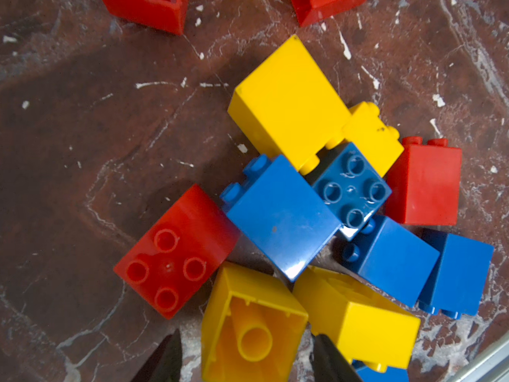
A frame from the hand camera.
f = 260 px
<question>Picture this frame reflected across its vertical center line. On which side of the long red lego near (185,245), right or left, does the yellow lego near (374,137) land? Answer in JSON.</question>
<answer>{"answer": "left"}</answer>
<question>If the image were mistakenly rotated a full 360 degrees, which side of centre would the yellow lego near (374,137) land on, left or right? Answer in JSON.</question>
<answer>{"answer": "right"}</answer>
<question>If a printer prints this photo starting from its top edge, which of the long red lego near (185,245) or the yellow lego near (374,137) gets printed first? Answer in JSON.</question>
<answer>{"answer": "the yellow lego"}</answer>
